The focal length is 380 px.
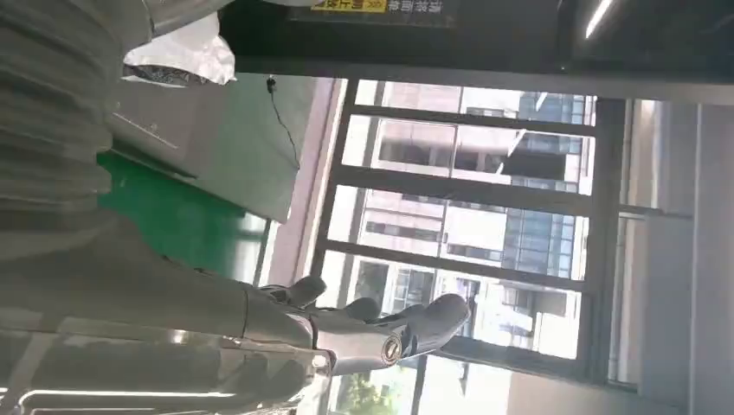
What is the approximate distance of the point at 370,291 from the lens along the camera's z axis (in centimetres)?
253.6

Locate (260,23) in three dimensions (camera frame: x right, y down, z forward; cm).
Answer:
(-13.0, -22.8, 45.5)

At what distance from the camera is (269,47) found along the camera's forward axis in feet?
1.477

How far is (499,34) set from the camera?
396mm

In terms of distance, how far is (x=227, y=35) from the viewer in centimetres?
46.2

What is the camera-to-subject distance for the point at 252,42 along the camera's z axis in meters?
0.455

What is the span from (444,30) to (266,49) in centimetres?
21.1

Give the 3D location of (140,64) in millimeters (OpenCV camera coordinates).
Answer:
(-180, -116, 294)

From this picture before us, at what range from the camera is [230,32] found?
0.462 metres

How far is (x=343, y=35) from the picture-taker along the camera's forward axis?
0.434 m

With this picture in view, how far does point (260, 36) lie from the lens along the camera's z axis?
17.86 inches

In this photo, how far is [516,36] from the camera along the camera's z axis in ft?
1.284

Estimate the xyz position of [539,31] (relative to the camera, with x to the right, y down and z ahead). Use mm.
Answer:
(178, -185, 384)
